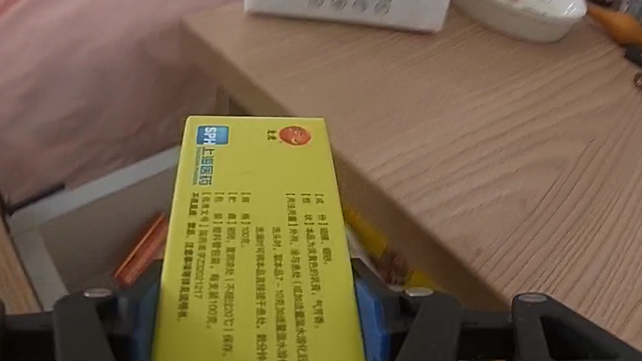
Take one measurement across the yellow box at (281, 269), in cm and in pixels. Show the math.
Physical size ≈ 4.3 cm
Endpoints: (163, 264), (351, 273)
Size in pixels = √((351 - 163)² + (273 - 264)²) = 188 px
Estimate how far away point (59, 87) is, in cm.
38.1
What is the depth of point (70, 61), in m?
0.383
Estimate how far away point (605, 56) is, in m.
0.352
